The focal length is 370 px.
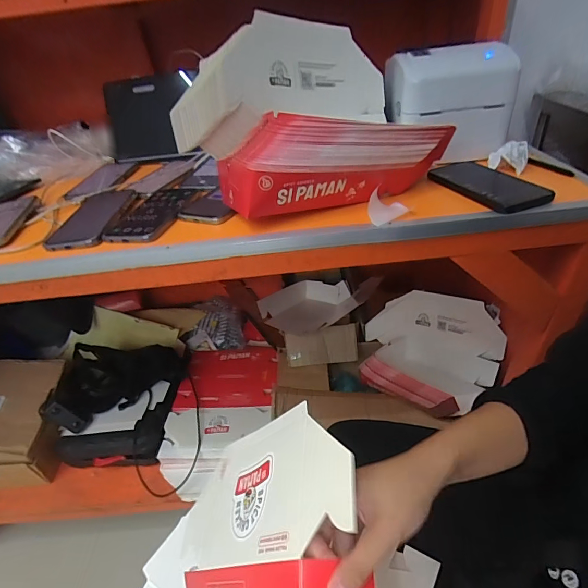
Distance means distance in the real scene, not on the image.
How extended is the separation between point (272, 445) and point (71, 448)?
82.8cm

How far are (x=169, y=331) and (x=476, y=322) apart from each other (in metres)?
0.908

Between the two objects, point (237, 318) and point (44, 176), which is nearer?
point (44, 176)

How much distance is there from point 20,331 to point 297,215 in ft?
3.544

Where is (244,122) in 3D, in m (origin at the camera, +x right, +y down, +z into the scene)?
(-0.067, -0.230, 0.515)

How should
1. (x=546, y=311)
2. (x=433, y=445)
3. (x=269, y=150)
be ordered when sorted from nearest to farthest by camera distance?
(x=433, y=445), (x=269, y=150), (x=546, y=311)

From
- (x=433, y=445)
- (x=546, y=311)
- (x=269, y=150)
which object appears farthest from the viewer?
(x=546, y=311)

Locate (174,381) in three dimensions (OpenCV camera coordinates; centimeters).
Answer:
(-34.1, 25.3, 106.3)

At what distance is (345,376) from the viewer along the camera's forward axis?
1077mm

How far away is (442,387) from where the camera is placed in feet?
2.808

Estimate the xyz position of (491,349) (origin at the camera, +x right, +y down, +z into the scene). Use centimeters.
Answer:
(43.5, 12.4, 80.4)

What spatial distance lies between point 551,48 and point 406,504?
115.3 cm

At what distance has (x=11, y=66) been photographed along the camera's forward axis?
0.837 meters

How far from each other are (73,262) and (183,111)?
0.244 meters

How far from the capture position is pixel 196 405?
39.63 inches

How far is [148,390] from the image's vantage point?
1.035 metres

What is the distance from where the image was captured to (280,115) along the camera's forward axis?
0.467m

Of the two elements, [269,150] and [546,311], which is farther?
[546,311]

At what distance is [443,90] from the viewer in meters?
0.573

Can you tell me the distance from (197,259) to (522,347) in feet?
1.824

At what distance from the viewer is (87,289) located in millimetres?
513

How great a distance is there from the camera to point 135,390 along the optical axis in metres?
1.039
